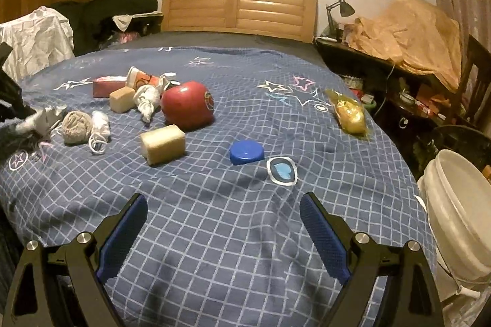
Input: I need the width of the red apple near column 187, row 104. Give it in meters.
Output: Something like 0.072 meters.
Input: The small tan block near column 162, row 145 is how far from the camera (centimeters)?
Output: It's 21.4 centimeters away.
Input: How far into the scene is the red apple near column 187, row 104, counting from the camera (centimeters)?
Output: Roughly 27.3 centimeters.
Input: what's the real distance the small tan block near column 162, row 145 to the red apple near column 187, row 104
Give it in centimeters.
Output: Around 8.1 centimeters.
